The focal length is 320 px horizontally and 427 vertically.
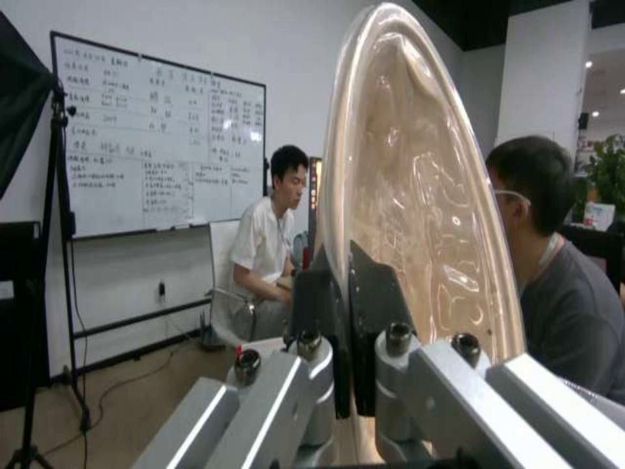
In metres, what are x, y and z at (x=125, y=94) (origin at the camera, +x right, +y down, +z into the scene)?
(-1.179, -0.677, 1.988)

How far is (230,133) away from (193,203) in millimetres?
518

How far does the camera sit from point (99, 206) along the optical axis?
1955 millimetres

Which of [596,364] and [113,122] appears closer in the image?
[596,364]

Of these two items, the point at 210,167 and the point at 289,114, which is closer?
the point at 210,167

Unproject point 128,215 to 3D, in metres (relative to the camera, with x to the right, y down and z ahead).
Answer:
(-1.213, -0.106, 2.079)

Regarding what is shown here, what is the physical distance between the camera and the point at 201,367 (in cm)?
239.3

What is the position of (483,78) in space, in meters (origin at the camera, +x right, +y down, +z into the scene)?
(2.818, -1.961, 5.174)

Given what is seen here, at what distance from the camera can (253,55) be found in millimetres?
2659

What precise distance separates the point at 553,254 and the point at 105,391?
7.982 feet

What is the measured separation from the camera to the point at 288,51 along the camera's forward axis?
2913 millimetres

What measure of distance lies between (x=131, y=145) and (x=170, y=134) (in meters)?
0.263

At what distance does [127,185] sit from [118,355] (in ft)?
3.214

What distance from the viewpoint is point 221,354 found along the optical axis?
8.458 ft

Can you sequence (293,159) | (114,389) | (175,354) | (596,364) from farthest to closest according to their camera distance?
(175,354), (114,389), (293,159), (596,364)

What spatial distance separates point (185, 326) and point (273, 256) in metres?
1.326

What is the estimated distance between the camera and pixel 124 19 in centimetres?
199.2

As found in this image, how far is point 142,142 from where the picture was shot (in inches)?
82.08

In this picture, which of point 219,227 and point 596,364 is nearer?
point 596,364

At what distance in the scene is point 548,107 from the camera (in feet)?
14.591

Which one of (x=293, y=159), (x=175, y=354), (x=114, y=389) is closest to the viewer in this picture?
(x=293, y=159)

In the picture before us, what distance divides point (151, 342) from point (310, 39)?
2.493m

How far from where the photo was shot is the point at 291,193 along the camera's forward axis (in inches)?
68.42
